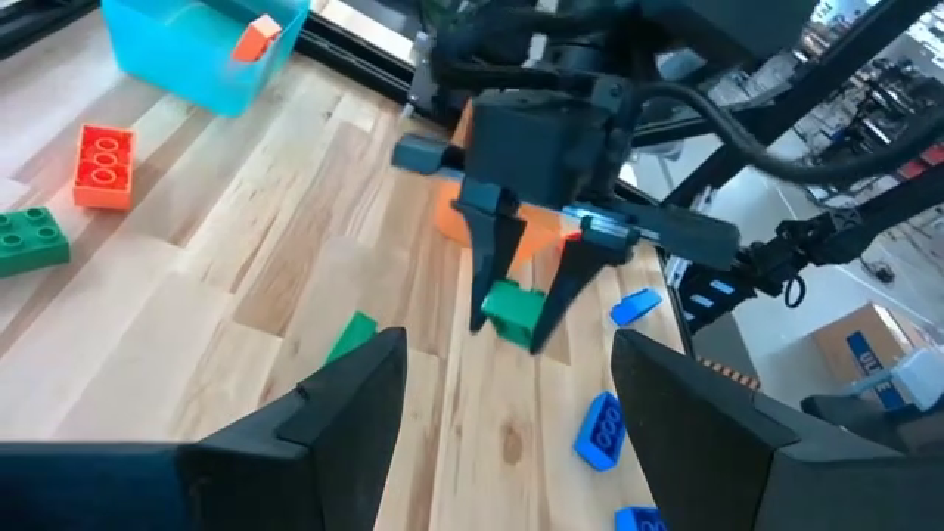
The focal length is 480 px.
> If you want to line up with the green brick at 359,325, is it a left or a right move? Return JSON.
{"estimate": "left"}
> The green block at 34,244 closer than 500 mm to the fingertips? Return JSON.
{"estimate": true}
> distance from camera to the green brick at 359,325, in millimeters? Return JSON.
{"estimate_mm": 353}
